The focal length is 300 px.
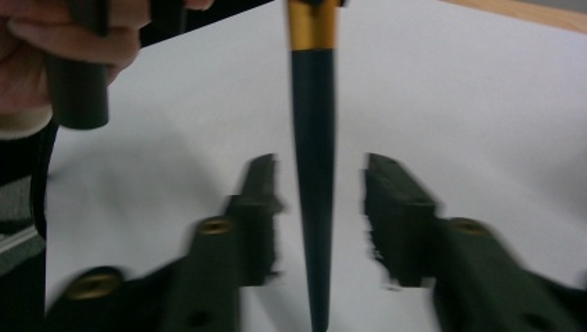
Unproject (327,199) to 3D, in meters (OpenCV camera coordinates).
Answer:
(0.009, 0.008, 0.074)

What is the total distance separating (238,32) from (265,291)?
0.36m

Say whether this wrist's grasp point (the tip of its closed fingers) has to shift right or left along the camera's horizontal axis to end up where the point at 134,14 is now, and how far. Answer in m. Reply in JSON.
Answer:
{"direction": "left", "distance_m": 0.077}

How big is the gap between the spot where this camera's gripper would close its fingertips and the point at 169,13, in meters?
0.10

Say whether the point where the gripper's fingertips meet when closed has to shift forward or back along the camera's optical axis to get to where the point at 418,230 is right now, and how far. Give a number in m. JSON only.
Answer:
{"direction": "back", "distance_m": 0.039}

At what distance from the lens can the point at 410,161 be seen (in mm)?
217

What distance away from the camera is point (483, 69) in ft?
0.92

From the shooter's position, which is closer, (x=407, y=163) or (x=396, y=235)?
(x=396, y=235)

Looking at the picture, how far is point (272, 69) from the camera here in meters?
0.34

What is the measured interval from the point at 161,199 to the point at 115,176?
5.9 centimetres

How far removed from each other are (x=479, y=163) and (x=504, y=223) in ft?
0.16

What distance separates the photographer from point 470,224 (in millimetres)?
70

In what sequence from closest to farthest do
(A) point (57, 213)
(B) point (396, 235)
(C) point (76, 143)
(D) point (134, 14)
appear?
(B) point (396, 235) < (D) point (134, 14) < (A) point (57, 213) < (C) point (76, 143)

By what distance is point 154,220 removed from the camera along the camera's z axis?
0.705ft

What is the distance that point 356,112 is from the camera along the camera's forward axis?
0.866ft

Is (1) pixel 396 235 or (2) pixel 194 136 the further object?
(2) pixel 194 136

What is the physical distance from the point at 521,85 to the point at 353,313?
9.58 inches

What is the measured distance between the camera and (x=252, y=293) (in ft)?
0.55

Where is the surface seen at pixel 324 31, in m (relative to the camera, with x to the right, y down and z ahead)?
(0.008, -0.034, 0.075)

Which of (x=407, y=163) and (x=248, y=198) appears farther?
(x=407, y=163)

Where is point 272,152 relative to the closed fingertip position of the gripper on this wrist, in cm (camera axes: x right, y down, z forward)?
(-2.5, -2.0, 13.3)

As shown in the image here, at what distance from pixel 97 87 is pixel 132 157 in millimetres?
144

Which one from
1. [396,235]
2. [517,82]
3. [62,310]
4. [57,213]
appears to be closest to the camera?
[62,310]

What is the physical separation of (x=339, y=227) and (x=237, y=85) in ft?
0.68

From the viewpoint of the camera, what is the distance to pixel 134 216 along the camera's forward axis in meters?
0.22

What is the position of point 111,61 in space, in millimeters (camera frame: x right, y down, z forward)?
(-80, -47, 133)

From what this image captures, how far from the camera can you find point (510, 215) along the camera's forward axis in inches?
6.94
